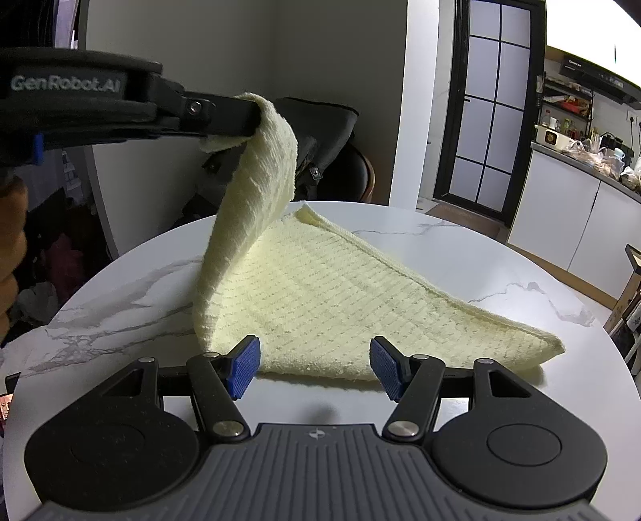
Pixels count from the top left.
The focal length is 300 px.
### How far off is the spot at <486, 266> from the spot at <443, 31> in centimeters? Tell me briefly.
Looks like 237.4 cm.

### What's the camera-distance offset of the spot at <484, 43> beyond the spot at <486, 266> in centimeters? Tell me briefly.
Roughly 117.5 cm farther from the camera.

### Which is farther from the spot the photo was taken from, the spot at <443, 31> or the spot at <266, 300>? Tell me briefly.
My answer is the spot at <443, 31>.

### Is the spot at <500, 391> more distant from the camera than 15 cm? (Y/N)
N

### If I'm looking through this camera, how far away is the spot at <515, 440> in centimeters? Tell me briefly.
It's about 4.5 cm away.

### Under 16 cm from the camera, the spot at <333, 254>? (Y/N)
N

### Let me check the distance from the spot at <515, 440> to the spot at <266, 300>. (in centimeters) Tell me briefly.
Close to 20.5 cm.

